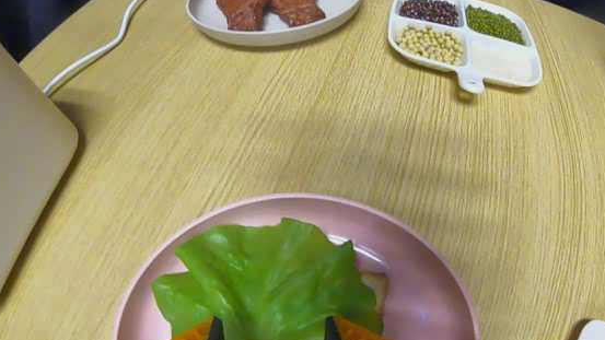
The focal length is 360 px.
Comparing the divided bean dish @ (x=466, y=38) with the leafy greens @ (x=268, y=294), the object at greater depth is the divided bean dish.
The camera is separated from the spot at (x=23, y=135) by 20.8cm.
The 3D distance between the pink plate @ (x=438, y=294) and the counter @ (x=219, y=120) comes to 22.7cm.
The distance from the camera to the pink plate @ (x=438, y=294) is 18.3cm.
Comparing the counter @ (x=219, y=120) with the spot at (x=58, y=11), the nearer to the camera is the counter @ (x=219, y=120).
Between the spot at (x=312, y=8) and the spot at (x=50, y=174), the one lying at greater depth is the spot at (x=312, y=8).
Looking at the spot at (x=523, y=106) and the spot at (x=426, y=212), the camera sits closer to the spot at (x=426, y=212).
